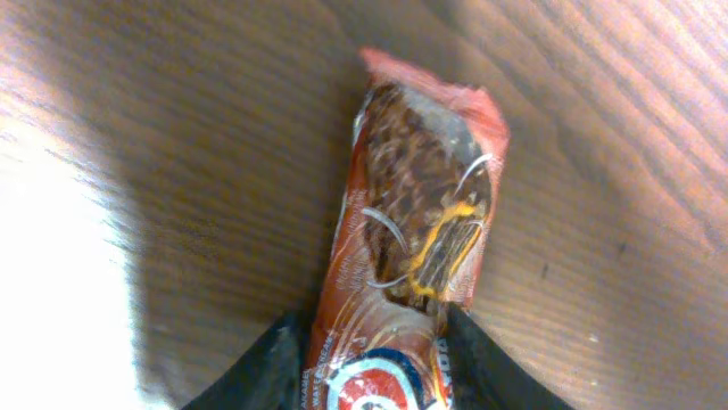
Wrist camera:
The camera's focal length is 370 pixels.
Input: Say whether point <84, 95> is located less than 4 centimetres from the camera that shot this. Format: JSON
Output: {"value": false}
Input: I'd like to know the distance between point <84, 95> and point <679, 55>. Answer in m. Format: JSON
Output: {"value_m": 0.196}
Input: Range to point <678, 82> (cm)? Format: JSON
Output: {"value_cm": 14.3}
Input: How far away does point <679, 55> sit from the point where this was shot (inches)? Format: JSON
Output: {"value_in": 5.6}
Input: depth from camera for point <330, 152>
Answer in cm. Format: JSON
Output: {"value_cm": 9.7}
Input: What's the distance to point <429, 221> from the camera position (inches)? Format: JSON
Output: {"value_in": 3.2}
